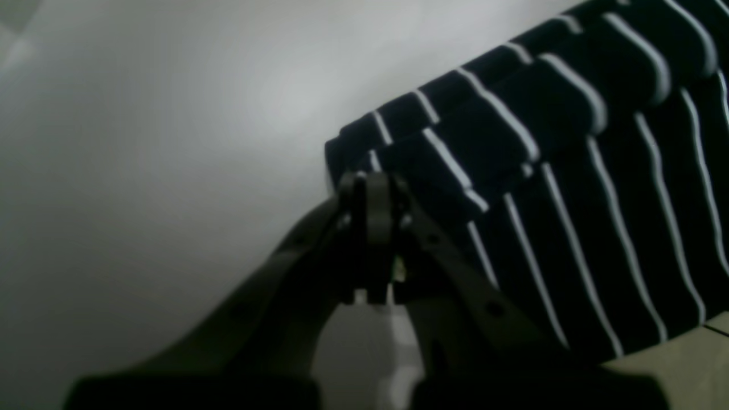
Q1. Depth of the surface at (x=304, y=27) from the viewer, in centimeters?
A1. 20 cm

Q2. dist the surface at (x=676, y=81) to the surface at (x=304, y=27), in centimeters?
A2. 21 cm

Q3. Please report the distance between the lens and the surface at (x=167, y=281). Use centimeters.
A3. 25 cm

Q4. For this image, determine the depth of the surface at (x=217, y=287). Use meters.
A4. 0.24 m

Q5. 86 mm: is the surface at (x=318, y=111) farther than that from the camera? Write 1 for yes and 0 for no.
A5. 1

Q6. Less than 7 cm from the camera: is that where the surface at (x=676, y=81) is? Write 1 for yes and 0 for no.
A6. 0

